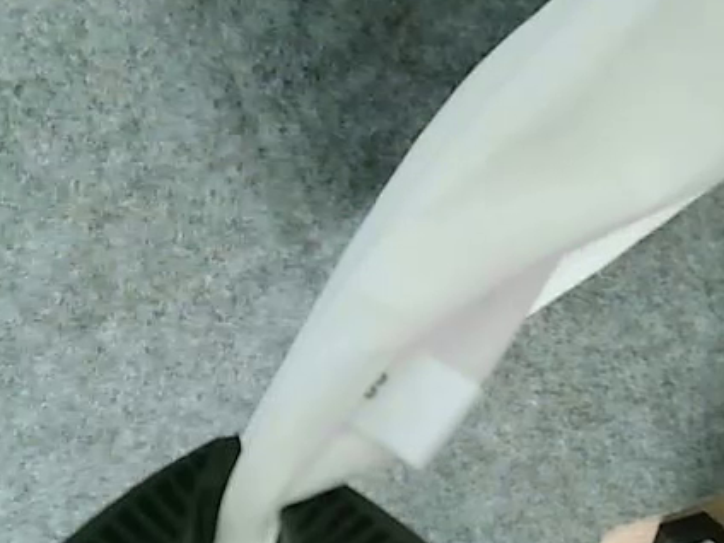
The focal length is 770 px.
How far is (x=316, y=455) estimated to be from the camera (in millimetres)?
121

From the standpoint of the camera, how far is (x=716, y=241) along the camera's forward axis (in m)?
0.206

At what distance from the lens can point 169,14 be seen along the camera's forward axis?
0.615 feet

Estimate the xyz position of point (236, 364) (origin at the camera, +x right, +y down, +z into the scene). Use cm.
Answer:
(-3.5, 2.6, 21.3)

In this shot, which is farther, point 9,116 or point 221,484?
point 9,116

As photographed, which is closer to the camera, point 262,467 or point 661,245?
point 262,467

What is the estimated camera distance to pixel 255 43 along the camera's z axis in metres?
0.190

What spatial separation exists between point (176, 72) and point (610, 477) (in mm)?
160

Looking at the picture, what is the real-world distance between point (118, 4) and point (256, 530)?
0.132 m

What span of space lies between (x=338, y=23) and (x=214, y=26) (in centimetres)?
3.0

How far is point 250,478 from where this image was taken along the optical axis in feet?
0.388

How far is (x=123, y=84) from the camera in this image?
0.192 metres

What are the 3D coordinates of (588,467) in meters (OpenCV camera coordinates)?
(0.063, 0.055, 0.220)

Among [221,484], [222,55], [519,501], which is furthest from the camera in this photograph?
[519,501]

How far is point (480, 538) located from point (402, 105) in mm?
127

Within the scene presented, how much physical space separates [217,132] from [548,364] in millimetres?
107

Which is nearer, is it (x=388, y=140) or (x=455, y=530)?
(x=388, y=140)

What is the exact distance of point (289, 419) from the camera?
0.120m

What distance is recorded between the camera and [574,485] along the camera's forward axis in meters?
0.221

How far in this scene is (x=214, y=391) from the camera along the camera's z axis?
21.6cm

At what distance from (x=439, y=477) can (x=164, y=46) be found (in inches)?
5.47

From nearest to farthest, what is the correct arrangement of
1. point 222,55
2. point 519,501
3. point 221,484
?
point 221,484 → point 222,55 → point 519,501

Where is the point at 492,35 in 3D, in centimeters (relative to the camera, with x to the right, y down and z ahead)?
(3.0, -5.5, 19.1)
